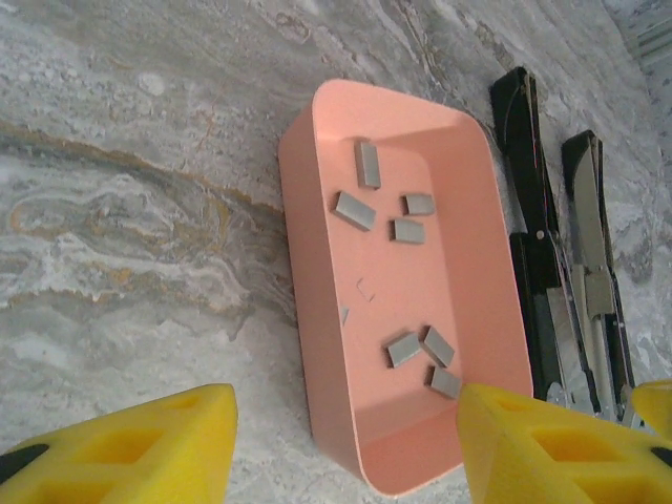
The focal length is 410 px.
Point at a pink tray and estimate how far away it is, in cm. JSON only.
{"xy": [381, 424], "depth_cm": 21.8}
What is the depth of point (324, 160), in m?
0.23
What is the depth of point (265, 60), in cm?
21.6
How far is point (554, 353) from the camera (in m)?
0.31
